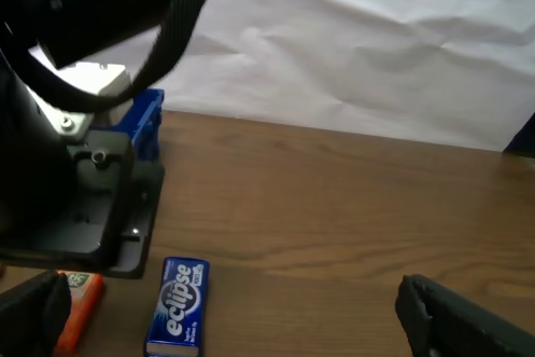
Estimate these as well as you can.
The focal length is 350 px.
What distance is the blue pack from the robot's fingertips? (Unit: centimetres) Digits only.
17.0
